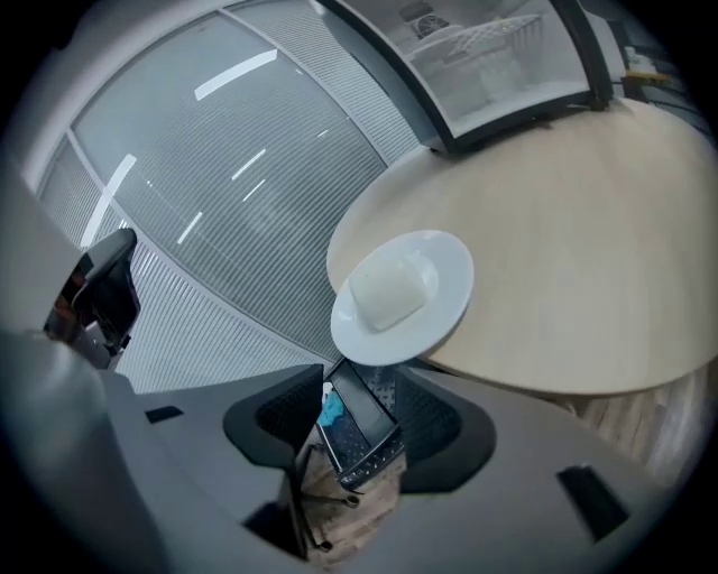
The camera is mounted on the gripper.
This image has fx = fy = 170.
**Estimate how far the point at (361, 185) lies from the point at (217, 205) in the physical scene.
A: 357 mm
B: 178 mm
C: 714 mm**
C

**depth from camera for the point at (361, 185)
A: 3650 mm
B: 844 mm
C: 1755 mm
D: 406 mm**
B

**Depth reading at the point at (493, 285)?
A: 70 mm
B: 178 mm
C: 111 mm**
C

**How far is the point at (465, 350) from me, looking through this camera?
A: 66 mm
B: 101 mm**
B

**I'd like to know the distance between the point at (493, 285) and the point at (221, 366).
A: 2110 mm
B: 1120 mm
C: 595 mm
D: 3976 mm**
B

